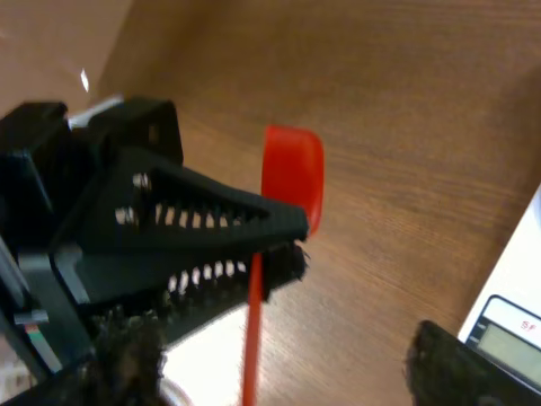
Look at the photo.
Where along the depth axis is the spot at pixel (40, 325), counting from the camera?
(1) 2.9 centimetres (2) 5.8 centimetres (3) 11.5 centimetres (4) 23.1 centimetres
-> 3
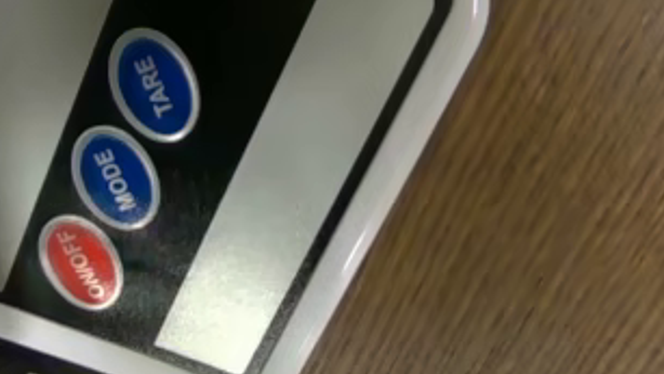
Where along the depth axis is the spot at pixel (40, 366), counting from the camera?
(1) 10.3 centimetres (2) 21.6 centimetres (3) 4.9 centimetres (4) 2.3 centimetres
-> 1
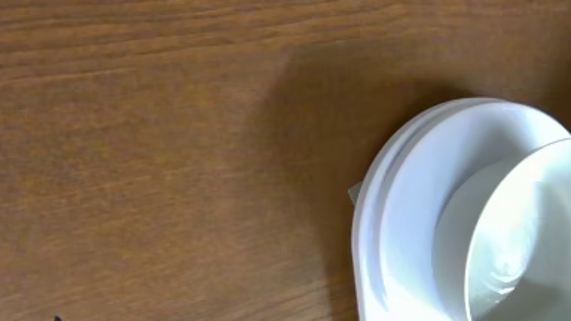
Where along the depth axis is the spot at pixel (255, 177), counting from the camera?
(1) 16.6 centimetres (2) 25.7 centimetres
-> 2
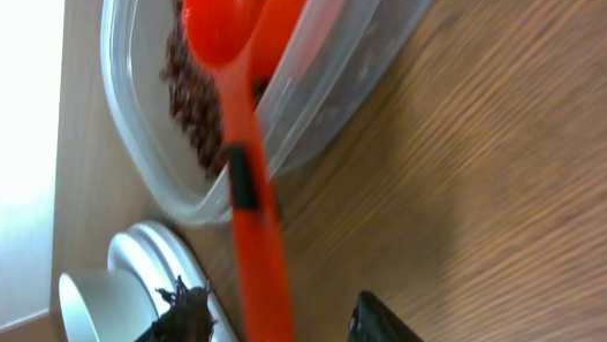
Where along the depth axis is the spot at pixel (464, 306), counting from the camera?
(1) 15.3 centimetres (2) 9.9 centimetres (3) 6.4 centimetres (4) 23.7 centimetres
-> 1
